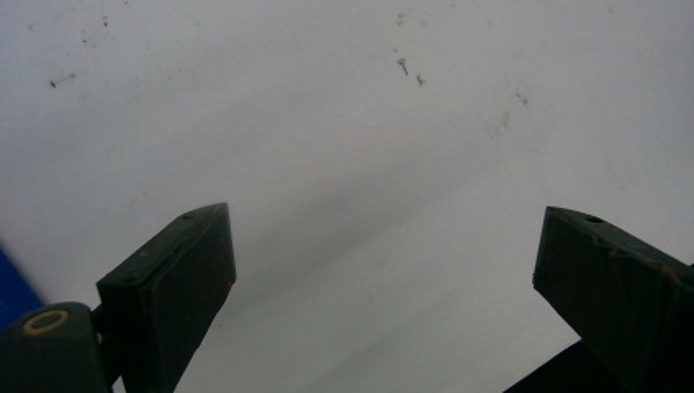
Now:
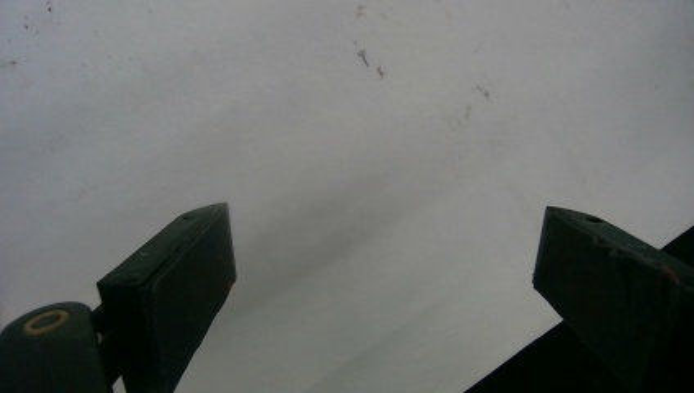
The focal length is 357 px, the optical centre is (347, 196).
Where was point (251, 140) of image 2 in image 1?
[293, 148]
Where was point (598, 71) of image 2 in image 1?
[640, 76]
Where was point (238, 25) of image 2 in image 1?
[281, 35]
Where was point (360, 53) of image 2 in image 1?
[400, 61]
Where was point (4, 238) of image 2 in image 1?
[65, 241]
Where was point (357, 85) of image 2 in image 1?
[397, 94]
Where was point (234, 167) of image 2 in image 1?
[277, 175]
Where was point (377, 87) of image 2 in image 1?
[416, 95]
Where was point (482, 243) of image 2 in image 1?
[517, 249]
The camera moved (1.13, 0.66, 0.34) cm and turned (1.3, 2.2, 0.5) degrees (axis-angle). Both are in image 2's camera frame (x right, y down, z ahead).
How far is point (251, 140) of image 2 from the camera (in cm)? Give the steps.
Match in image 1: (293, 148)
Lens distortion: small
With the camera's turn undone = (293, 148) rotated by (-1.3, -2.2, -0.5) degrees = (279, 156)
Shift in x = 279 - 251 = 28 px
Pixels from centre = 279 - 347 = -68 px
Depth = (focal length × move right - pixels from centre × move ahead) / shift = (357 × 1.13 - (-68) × 0.34) / 28 = (403.41 - (-23.12)) / 28 = 426.53 / 28 = 15.2 cm
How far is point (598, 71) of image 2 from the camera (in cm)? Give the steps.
Match in image 1: (640, 76)
Lens distortion: small
With the camera's turn undone = (640, 76) rotated by (-1.3, -2.2, -0.5) degrees = (615, 86)
Shift in x = 615 - 598 = 17 px
Pixels from centre = 615 - 347 = 268 px
Depth = (focal length × move right - pixels from centre × move ahead) / shift = (357 × 1.13 - 268 × 0.34) / 17 = (403.41 - 91.12) / 17 = 312.29 / 17 = 18.4 cm
